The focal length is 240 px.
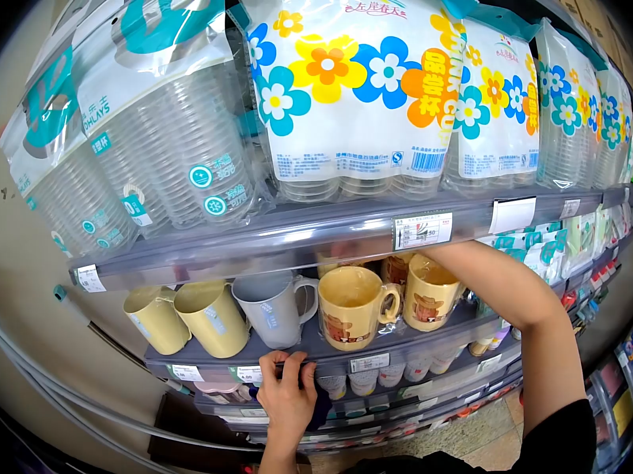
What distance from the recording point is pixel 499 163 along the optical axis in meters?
0.181

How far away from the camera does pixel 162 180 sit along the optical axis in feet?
0.611

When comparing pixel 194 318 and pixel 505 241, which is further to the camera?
pixel 505 241

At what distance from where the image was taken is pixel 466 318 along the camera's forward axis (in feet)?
1.071

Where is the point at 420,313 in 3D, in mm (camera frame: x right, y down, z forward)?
(148, 108, 311)

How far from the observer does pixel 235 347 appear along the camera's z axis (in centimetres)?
33.4

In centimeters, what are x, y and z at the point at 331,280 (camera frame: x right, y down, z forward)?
(2.1, 6.1, 33.9)

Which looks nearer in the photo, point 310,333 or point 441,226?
point 441,226

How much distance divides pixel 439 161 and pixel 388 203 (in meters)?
0.059

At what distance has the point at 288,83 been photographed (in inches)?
5.10

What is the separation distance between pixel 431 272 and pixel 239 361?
1.078 ft

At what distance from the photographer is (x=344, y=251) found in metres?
0.345

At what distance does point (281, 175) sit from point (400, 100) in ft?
0.338

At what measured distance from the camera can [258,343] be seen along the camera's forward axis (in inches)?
14.08

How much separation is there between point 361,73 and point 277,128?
0.220 feet

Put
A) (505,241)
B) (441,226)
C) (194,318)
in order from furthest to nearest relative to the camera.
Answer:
(505,241) → (194,318) → (441,226)

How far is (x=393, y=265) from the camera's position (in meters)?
0.381

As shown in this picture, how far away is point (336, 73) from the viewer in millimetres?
124

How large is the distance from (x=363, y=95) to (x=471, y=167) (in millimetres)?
125

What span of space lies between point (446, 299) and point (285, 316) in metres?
0.224

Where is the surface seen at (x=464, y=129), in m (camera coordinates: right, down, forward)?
(0.129, -0.095, 0.170)

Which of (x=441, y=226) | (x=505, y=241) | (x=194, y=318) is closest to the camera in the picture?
(x=441, y=226)
